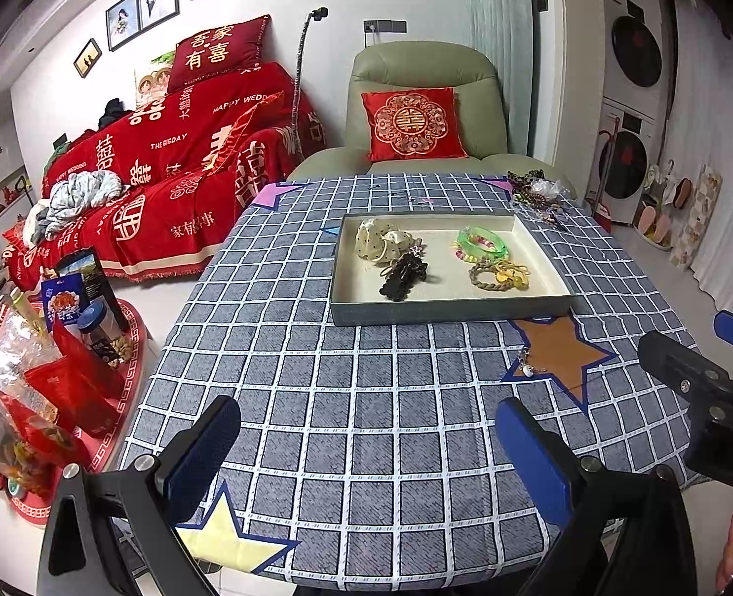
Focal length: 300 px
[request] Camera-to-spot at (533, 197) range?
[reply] 57.0 cm
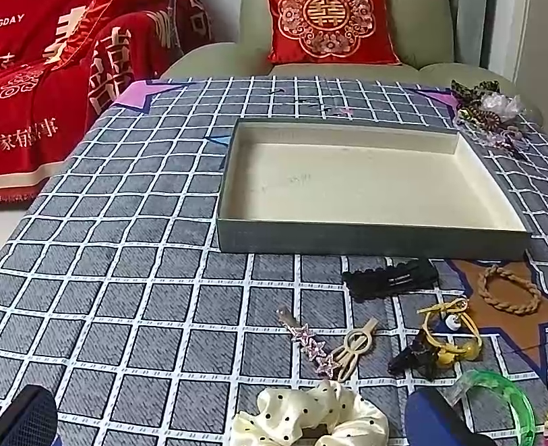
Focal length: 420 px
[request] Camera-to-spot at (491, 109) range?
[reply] 61.5 cm
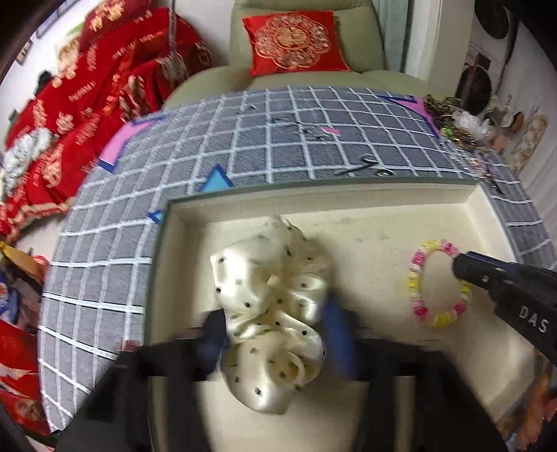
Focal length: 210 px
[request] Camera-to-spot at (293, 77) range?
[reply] 64.0 cm
